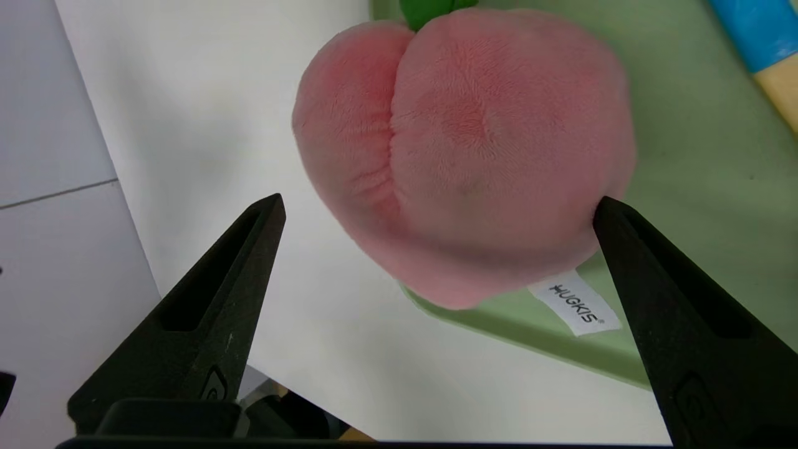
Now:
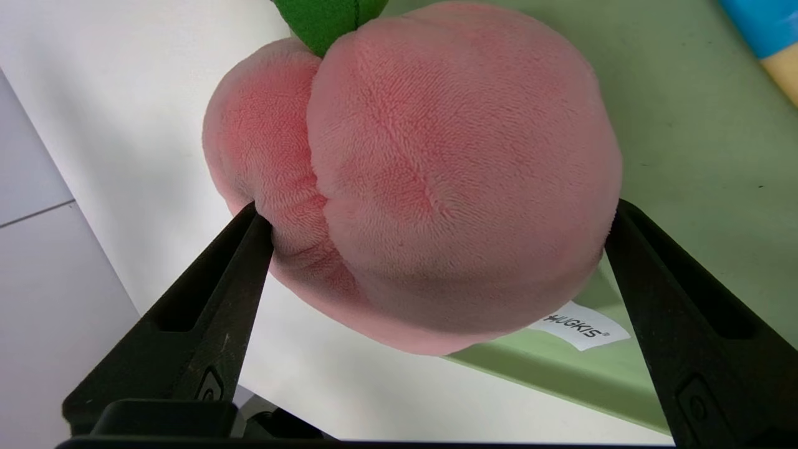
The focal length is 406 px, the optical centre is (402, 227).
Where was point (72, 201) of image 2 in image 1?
[115, 180]
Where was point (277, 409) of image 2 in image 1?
[288, 392]
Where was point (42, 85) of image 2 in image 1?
[108, 69]
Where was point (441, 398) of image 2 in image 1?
[456, 376]
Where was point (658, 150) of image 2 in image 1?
[670, 145]
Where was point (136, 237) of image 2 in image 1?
[173, 216]
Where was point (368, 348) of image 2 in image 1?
[390, 327]
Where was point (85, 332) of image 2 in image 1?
[107, 306]
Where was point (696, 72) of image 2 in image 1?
[704, 82]
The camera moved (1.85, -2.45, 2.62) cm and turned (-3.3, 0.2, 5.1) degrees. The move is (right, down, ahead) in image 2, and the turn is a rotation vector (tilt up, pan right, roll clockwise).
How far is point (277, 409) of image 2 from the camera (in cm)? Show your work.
Same point in image 1: (288, 392)
Lens distortion: small
Corrected for the turn = (288, 392) rotated by (3.3, -0.2, -5.1) degrees = (303, 375)
Shift in y = 375 - 409 = -34 px
Pixels from centre = 375 - 227 = 148 px
Depth = (focal length * move down - pixels from centre * move ahead) / shift = (406 * (-2.45) - 148 * 2.62) / (-34) = (-994.7 - 387.76) / (-34) = -1382.46 / (-34) = 40.7 cm
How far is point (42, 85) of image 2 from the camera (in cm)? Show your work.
Same point in image 1: (108, 69)
Lens distortion: small
Corrected for the turn = (108, 69) rotated by (3.3, -0.2, -5.1) degrees = (85, 69)
Shift in x = 85 - 42 = 43 px
Pixels from centre = 85 - 402 = -317 px
Depth = (focal length * move right - pixels from centre * move ahead) / shift = (406 * 1.85 - (-317) * 2.62) / 43 = (751.1 - (-830.54)) / 43 = 1581.64 / 43 = 36.8 cm
